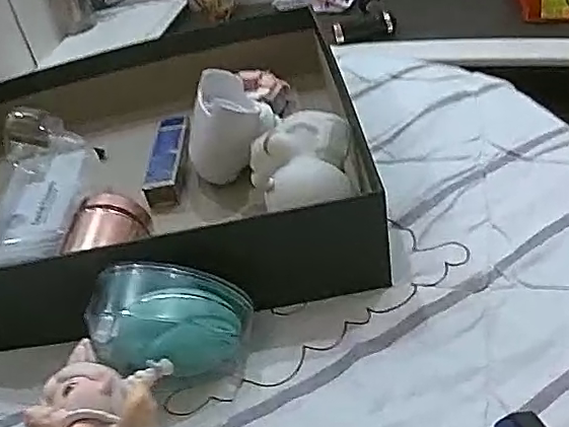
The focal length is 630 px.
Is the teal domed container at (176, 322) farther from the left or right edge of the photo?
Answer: right
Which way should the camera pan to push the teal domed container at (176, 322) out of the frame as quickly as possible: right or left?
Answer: right
